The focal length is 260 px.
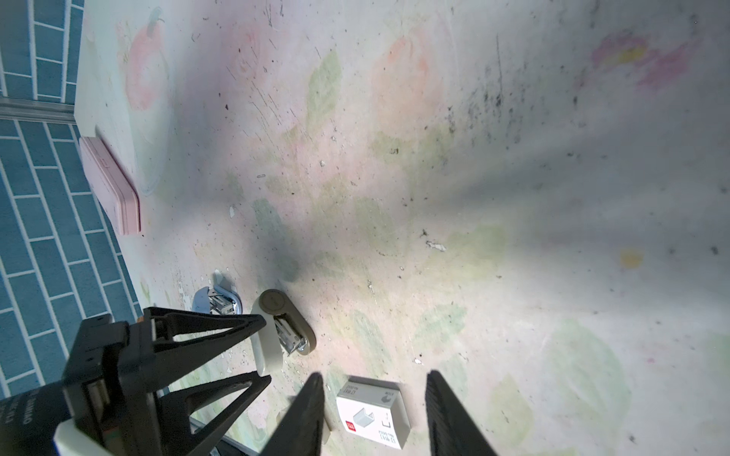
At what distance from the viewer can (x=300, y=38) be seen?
177mm

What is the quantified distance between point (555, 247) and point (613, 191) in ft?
0.10

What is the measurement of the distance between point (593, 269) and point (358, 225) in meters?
0.13

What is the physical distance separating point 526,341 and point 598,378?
0.03 metres

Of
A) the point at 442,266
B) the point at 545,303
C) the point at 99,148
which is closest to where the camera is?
the point at 545,303

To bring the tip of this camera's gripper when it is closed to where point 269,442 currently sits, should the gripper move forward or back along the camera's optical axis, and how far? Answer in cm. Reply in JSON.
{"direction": "back", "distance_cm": 2.9}

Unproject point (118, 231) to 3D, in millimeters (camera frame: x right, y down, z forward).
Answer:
(-455, -12, 463)

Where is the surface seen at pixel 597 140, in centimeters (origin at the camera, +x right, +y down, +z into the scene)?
(9.0, -3.7, 10.2)

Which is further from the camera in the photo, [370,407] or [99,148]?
[99,148]

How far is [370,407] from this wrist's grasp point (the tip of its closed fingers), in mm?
114

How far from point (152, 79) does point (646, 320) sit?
49.6 centimetres

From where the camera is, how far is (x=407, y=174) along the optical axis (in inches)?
5.99

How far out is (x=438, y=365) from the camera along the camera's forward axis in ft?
0.55

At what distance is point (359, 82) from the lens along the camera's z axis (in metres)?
0.16

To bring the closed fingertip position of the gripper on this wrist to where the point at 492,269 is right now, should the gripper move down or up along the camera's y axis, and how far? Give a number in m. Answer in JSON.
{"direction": "up", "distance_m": 0.035}

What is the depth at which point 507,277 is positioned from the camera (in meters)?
0.13

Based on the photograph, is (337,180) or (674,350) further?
(337,180)

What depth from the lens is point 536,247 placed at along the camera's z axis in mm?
122

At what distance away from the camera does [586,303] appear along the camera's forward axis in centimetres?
11.6

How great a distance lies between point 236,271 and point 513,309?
28.3 cm

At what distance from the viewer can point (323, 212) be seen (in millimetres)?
198

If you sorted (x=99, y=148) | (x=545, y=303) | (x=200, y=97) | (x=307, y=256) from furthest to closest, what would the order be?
(x=99, y=148), (x=200, y=97), (x=307, y=256), (x=545, y=303)

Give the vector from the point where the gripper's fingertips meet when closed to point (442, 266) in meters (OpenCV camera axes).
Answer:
(0.043, -0.035, 0.057)

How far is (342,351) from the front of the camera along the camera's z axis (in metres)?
0.22

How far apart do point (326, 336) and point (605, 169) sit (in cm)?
21.2

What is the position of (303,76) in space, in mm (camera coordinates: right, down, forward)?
(-47, -107, 182)

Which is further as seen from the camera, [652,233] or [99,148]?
[99,148]
